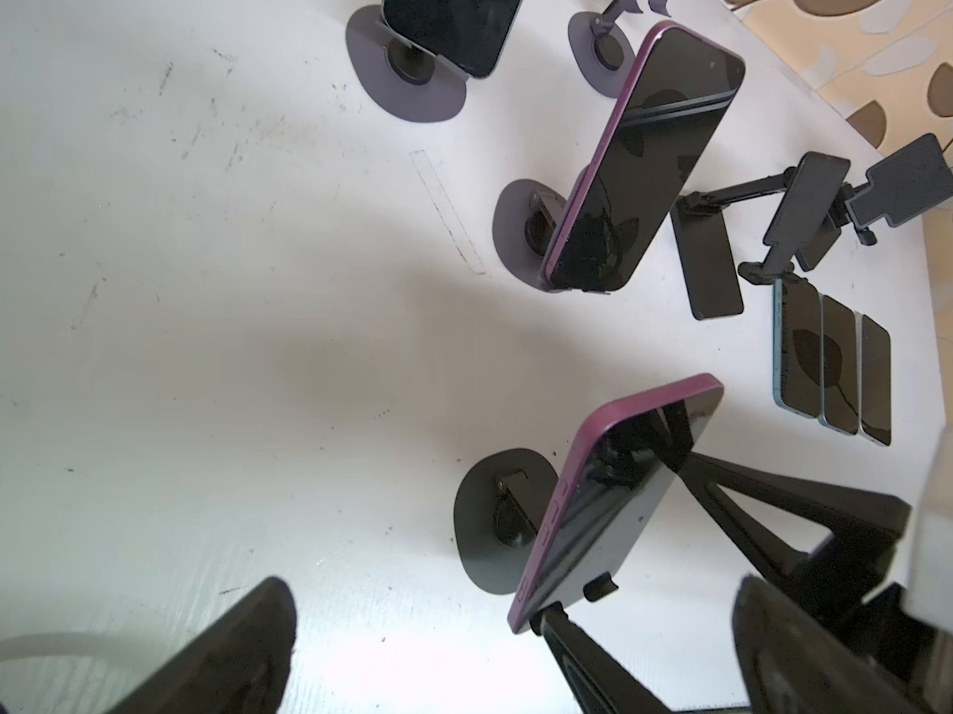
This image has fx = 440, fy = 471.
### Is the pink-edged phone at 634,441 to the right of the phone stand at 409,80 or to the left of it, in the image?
Right.

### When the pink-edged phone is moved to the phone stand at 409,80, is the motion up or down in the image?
Up.

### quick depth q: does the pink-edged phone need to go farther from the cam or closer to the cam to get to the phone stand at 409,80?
Farther.

